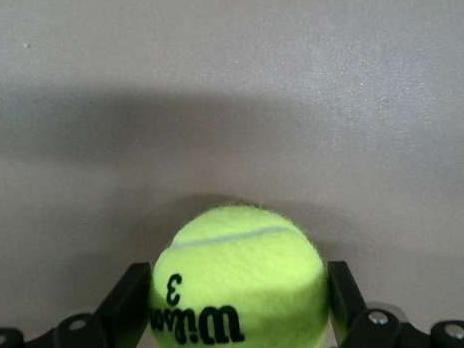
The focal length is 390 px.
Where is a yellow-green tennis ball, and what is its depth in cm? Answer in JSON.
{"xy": [239, 290], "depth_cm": 12.6}
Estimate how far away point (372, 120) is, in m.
0.17
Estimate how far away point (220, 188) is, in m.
0.17
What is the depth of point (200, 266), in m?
0.13
